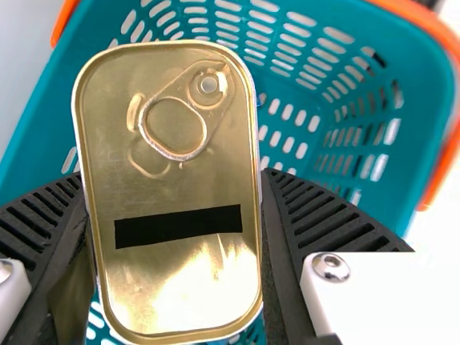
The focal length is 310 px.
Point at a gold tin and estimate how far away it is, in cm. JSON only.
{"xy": [163, 110], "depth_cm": 10.0}
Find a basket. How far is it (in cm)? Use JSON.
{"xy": [352, 64], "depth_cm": 28.5}
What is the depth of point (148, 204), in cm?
10.1
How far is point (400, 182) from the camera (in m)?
0.201
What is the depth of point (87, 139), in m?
0.097
